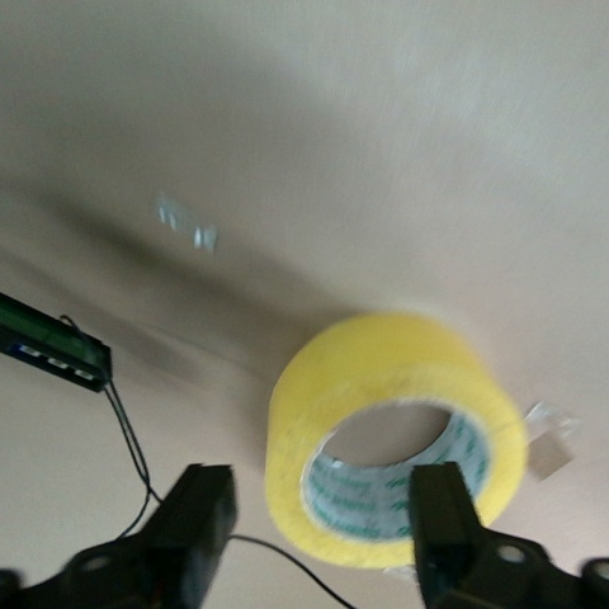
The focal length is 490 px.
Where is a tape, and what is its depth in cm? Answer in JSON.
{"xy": [341, 510], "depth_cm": 22.5}
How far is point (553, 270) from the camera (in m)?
0.221
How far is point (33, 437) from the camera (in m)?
0.222
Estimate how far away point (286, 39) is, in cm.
16.9
